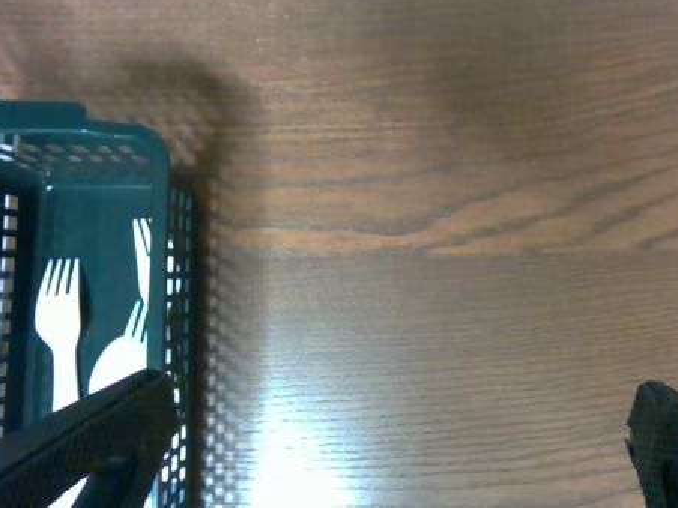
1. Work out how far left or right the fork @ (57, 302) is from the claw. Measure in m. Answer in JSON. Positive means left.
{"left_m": 0.211}
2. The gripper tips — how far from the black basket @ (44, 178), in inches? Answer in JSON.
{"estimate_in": 12.0}
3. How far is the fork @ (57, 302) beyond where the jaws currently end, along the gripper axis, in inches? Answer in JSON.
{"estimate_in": 7.1}
